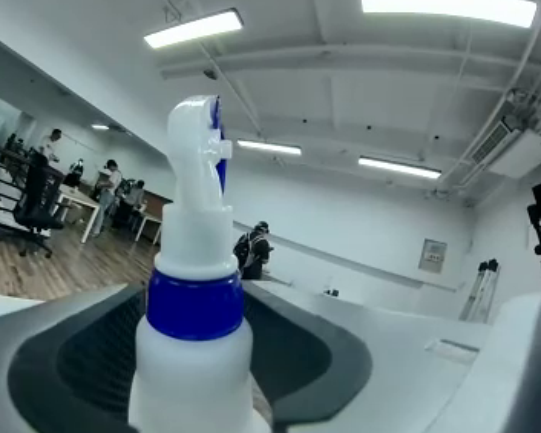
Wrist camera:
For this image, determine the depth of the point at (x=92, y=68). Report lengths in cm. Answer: 213.4 centimetres
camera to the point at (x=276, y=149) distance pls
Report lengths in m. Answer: 3.810 metres
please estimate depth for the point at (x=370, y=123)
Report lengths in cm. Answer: 347.1 centimetres
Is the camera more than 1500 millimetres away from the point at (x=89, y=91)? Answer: yes
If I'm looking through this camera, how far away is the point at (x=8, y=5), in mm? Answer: 756 millimetres
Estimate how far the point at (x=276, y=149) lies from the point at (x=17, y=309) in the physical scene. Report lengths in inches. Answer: 148.9 inches
